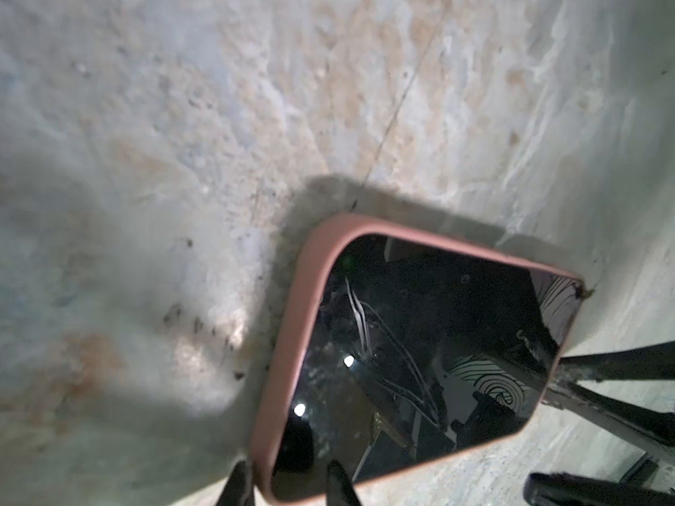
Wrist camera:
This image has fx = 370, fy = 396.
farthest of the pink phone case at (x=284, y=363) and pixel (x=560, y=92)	Pixel (x=560, y=92).
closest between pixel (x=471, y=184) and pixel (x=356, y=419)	Pixel (x=356, y=419).
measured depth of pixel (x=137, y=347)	2.7 inches.
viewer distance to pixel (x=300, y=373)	3.3 inches.
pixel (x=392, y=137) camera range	3.8 inches.
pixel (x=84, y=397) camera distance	2.6 inches.
